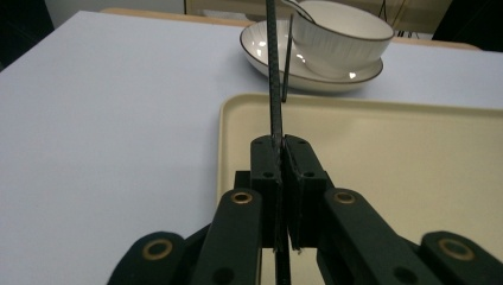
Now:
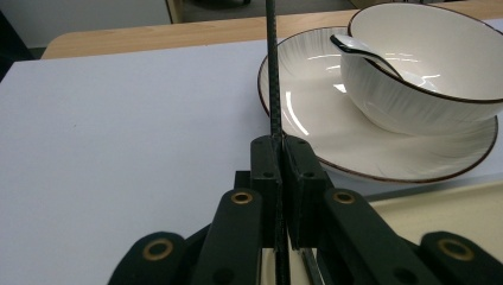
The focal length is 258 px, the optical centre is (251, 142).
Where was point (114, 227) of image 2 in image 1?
[135, 88]
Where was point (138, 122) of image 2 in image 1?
[158, 50]
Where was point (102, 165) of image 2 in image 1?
[131, 64]
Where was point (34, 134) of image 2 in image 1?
[89, 44]
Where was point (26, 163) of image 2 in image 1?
[83, 55]
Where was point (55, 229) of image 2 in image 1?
[98, 83]
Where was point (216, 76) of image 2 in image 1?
[215, 39]
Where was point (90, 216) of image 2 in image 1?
[121, 82]
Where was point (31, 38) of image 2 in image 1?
hidden
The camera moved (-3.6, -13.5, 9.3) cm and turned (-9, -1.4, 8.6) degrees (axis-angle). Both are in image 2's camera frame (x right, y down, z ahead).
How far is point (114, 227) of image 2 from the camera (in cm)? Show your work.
Match in image 1: (135, 88)
Lens distortion: small
With the camera's turn undone = (135, 88) rotated by (9, 1.4, -8.6) degrees = (128, 63)
Shift in y = 63 - 227 = -164 px
Pixels from centre = 63 - 142 = -79 px
Depth = (focal length · move down - pixels from centre · move ahead) / shift = (258 · (-13.5) - (-79) · 9.3) / (-164) = (-3483 - (-734.7)) / (-164) = -2748.3 / (-164) = 16.8 cm
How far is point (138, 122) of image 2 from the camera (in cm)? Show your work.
Match in image 1: (158, 50)
Lens distortion: small
With the camera's turn undone = (158, 50) rotated by (9, 1.4, -8.6) degrees = (143, 18)
Shift in y = 18 - 122 = -104 px
Pixels from centre = 18 - 142 = -124 px
Depth = (focal length · move down - pixels from centre · move ahead) / shift = (258 · (-13.5) - (-124) · 9.3) / (-104) = (-3483 - (-1153.2)) / (-104) = -2329.8 / (-104) = 22.4 cm
